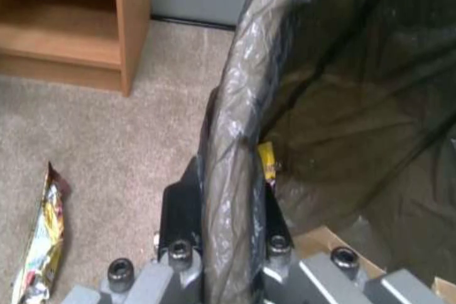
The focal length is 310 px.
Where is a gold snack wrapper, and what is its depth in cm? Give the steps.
Position in the image: (41, 238)
Opposite edges: (29, 239), (62, 248)
Size in the image = sqrt((62 - 29)^2 + (248 - 239)^2) = 34 px
Real size: about 6.0 cm
Depth = focal length * real size / size in the image = 310 * 6.0 / 34 = 54.7 cm
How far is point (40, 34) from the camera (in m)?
0.805
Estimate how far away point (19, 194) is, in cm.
60.0
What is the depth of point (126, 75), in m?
0.766
